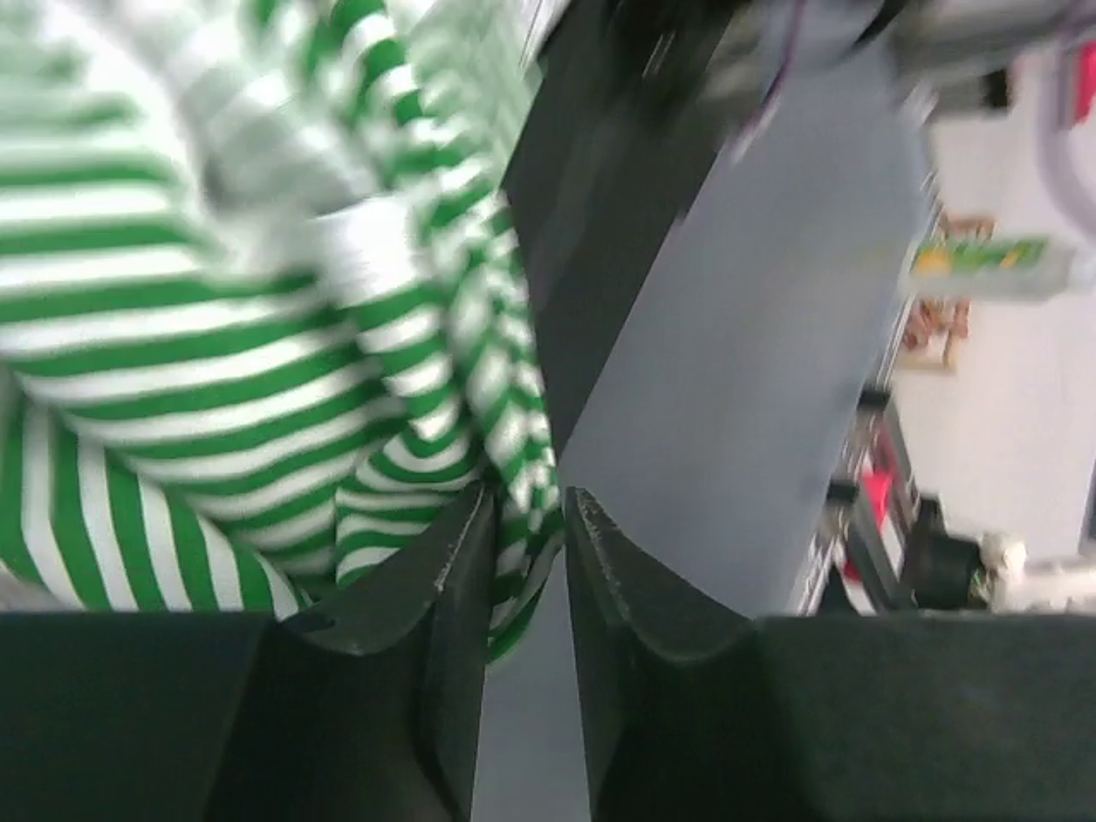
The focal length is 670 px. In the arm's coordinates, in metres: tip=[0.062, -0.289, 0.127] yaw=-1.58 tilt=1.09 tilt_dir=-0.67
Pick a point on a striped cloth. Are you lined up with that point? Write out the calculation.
Striped cloth: at (314, 403)
Spot straight below the gripper: (528, 498)
Gap right in the picture ≈ -0.029 m
Gap up in the picture ≈ 0.021 m
Picture right, in the arm's axes = (cos(yaw), sin(yaw)) = (cos(-1.58), sin(-1.58)) = (-0.009, -1.000)
Picture up, in the arm's axes = (-sin(yaw), cos(yaw)) = (1.000, -0.009)
Move = gap right × picture right + gap up × picture up = -0.029 × (-0.009, -1.000) + 0.021 × (1.000, -0.009) = (0.021, 0.029) m
Goal = tip + move = (0.062, -0.289) + (0.021, 0.029) = (0.083, -0.260) m
Distance to move = √(0.021² + 0.029²) = 0.036 m
Lined up (within 0.02 m)? 0.036 ≥ 0.02, so no
